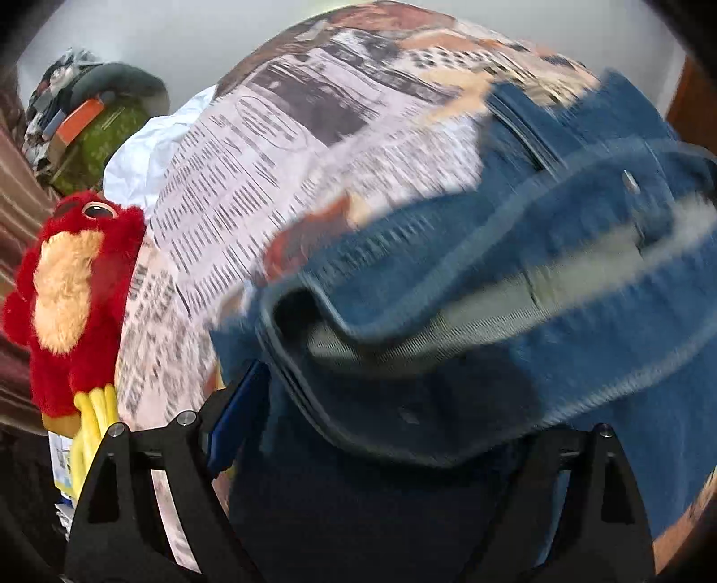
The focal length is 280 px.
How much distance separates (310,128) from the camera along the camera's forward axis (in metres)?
0.225

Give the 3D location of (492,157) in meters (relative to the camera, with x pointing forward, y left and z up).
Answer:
(0.124, -0.071, 0.071)

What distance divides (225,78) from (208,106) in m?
0.094

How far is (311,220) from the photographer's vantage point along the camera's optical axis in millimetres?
159

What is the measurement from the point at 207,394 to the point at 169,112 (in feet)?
5.000

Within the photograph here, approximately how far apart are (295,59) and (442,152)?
253mm

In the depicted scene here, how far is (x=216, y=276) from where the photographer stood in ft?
0.589

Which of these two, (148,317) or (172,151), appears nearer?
(148,317)

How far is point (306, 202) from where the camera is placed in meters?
0.206

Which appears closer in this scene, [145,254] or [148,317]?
[148,317]

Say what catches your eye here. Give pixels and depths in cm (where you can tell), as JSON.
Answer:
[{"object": "denim", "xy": [628, 395]}, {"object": "white cloth", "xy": [143, 152], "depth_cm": 35.5}]

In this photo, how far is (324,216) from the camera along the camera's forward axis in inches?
6.15

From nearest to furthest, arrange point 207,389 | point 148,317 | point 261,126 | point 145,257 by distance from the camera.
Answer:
point 207,389 → point 148,317 → point 145,257 → point 261,126

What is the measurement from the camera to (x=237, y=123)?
232mm

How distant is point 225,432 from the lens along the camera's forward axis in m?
0.070

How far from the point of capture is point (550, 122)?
0.368ft

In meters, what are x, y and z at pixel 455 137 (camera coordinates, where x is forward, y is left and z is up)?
(0.171, -0.070, 0.111)
